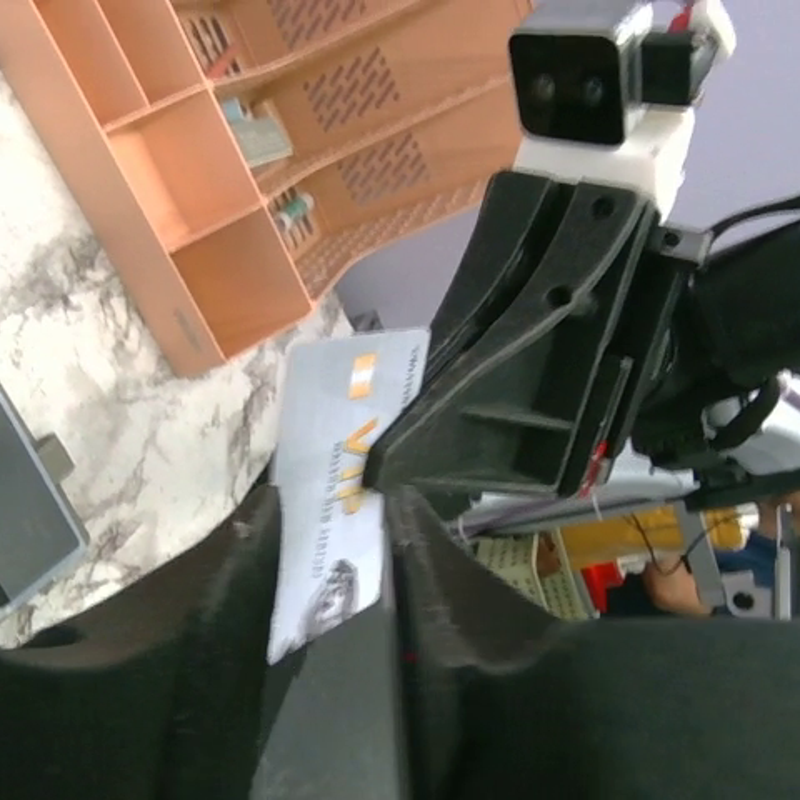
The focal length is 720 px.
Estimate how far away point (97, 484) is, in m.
0.42
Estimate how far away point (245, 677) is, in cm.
10.0
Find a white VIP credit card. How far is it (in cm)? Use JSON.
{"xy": [352, 375], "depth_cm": 17.5}
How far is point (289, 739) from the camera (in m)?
0.51
